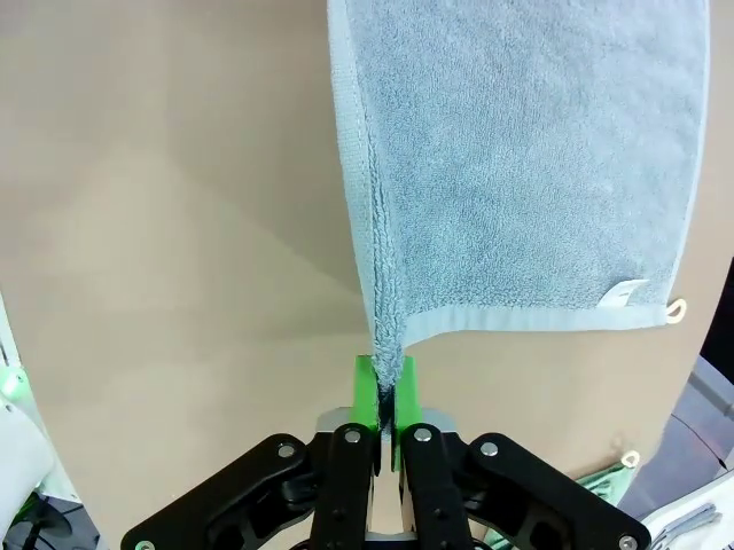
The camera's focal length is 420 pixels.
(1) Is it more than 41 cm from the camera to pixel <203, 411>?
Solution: No.
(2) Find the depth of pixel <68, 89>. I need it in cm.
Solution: Depth: 17.0 cm.
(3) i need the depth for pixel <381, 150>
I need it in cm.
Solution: 21.1 cm, roughly.
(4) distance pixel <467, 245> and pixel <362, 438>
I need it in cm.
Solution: About 16.2 cm.
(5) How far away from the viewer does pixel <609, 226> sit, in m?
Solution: I'd say 0.249 m.
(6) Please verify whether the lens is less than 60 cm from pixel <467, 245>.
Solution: Yes.
